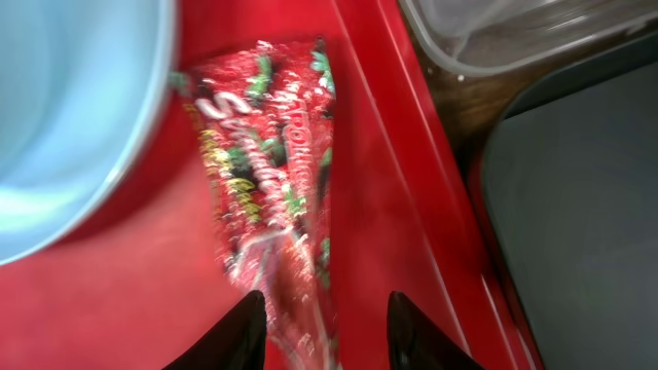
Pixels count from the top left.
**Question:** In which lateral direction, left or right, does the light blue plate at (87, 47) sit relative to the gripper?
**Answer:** Left

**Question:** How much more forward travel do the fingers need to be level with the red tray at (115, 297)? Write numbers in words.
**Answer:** Three centimetres

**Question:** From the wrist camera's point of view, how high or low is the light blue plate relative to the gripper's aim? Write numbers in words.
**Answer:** Up: seven centimetres

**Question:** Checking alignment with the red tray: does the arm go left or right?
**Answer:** Left

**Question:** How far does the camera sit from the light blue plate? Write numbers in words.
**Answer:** Twelve centimetres

